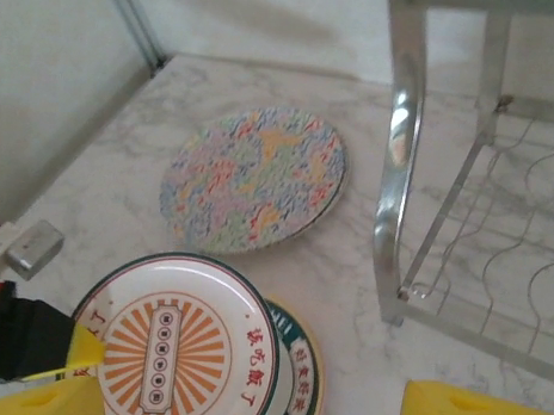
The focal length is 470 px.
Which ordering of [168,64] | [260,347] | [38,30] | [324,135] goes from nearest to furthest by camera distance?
[260,347]
[324,135]
[38,30]
[168,64]

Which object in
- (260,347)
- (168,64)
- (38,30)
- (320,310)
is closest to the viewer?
(260,347)

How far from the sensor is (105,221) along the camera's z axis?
2.202 feet

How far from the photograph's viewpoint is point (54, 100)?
2.657 ft

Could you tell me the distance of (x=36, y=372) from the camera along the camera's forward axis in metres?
0.33

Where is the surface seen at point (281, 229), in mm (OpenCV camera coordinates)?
(4, 26, 558)

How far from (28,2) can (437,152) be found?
660 mm

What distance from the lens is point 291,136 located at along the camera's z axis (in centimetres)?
65.8

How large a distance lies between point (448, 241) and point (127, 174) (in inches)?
18.74

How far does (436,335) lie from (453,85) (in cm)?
35.0

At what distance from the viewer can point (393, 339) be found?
0.46m

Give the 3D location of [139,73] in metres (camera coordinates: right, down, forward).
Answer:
(-0.281, -0.273, 0.946)

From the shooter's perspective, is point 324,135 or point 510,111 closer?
point 510,111

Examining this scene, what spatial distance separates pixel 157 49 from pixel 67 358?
2.403 ft

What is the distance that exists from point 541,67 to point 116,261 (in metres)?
0.57

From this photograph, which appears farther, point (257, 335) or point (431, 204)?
point (431, 204)

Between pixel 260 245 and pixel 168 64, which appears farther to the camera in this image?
pixel 168 64

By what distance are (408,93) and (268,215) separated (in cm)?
29.5

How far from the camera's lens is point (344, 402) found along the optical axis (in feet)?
1.43

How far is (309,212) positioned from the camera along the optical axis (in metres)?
0.56

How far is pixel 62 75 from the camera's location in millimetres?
810

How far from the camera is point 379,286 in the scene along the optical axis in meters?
0.42

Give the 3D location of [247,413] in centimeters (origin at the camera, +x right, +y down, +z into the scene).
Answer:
(-2.2, 15.6, 34.9)
